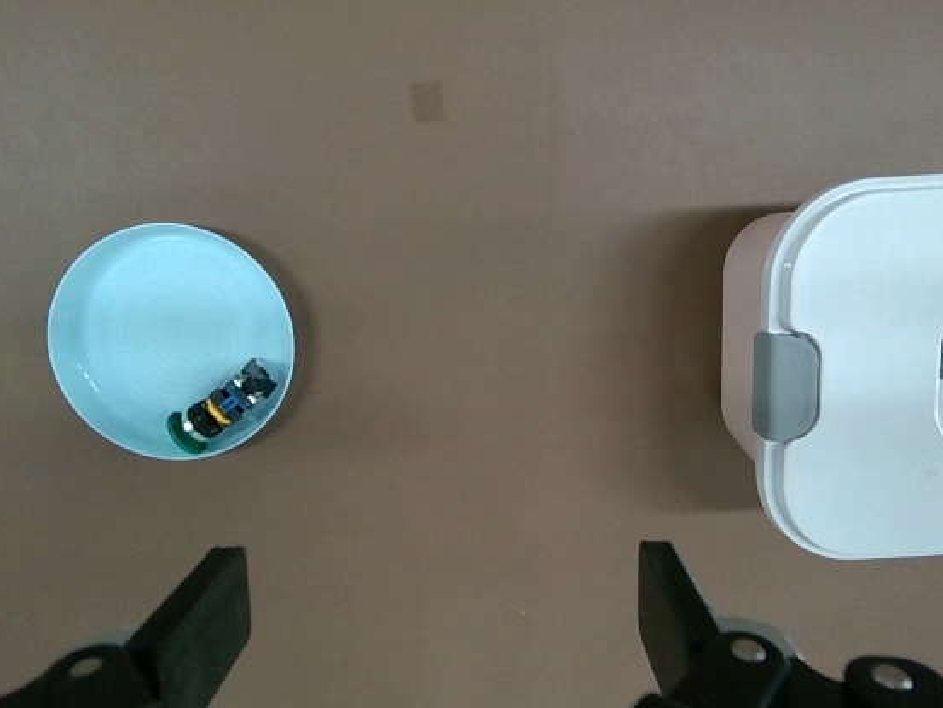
Grasp planning: width of the light blue plate?
A: 59.9 cm
B: 107.2 cm
C: 18.7 cm
D: 33.5 cm
=> C: 18.7 cm
